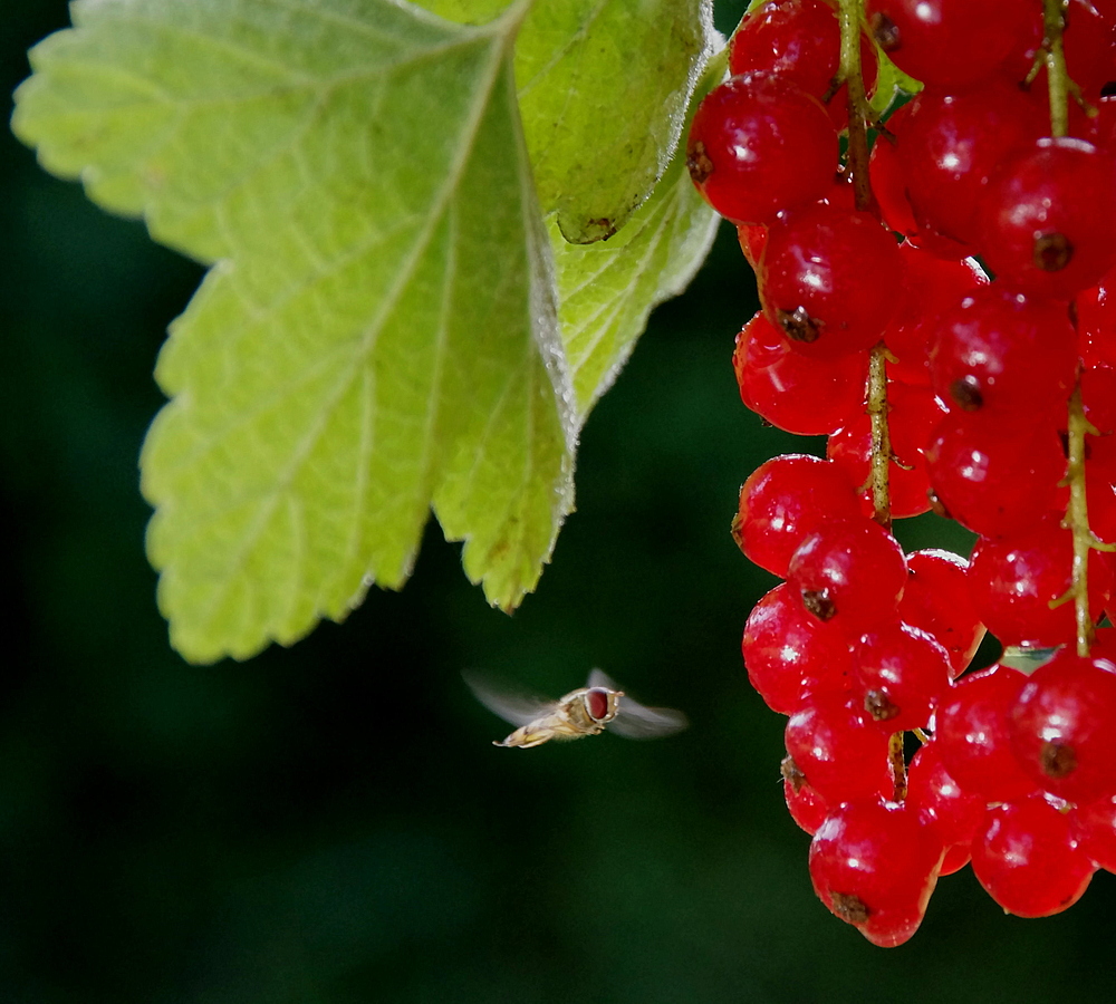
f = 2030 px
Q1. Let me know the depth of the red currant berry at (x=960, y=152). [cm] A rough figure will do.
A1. The depth of the red currant berry at (x=960, y=152) is 13 cm.

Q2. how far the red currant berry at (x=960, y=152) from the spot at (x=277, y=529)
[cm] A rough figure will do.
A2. The segment joining the red currant berry at (x=960, y=152) and the spot at (x=277, y=529) has a length of 5 cm.

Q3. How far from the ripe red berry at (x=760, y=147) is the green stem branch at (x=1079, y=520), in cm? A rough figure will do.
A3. The distance from the green stem branch at (x=1079, y=520) to the ripe red berry at (x=760, y=147) is 3 cm.

